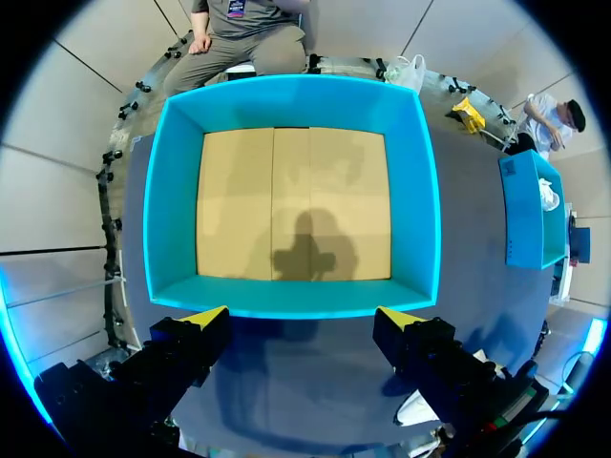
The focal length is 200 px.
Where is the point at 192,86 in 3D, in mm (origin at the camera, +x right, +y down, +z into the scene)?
(-524, -693, 650)

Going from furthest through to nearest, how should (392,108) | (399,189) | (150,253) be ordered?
(399,189) → (392,108) → (150,253)

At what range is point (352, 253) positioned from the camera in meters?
0.34

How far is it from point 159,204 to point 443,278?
1.734 ft

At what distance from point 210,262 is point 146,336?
30.4 cm

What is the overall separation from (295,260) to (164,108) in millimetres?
333

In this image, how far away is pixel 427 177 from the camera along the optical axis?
8.50 inches

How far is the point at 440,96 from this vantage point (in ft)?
3.80

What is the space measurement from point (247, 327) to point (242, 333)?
19 millimetres

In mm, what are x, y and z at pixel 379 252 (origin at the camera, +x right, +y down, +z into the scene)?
(135, 33, 341)

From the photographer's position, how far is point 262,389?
1.122ft

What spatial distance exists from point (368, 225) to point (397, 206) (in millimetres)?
62

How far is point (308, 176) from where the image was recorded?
33.9 centimetres

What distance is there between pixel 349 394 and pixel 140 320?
1.732 feet

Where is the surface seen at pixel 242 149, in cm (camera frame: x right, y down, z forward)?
(-11.2, -15.5, 33.7)

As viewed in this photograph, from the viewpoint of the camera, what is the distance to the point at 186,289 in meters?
0.25

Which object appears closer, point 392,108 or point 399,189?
point 392,108

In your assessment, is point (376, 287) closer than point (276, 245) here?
Yes

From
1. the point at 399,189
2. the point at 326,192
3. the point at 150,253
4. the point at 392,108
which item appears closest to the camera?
the point at 150,253

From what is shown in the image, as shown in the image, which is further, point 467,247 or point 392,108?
point 467,247

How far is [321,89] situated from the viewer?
0.23m

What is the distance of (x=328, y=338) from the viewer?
34.3 cm

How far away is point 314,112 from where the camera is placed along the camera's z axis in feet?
0.94
